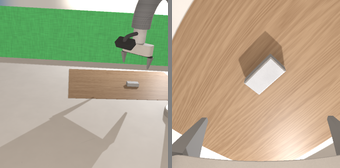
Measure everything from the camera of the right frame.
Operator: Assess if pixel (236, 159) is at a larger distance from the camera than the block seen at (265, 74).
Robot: Yep.
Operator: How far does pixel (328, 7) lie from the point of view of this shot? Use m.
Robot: I'd estimate 0.145 meters.
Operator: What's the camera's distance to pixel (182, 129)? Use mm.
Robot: Close to 262 millimeters.
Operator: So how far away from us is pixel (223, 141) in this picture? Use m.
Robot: It's 0.273 meters away.
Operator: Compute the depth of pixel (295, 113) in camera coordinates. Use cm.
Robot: 22.7 centimeters.
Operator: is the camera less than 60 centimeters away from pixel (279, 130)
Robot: Yep.
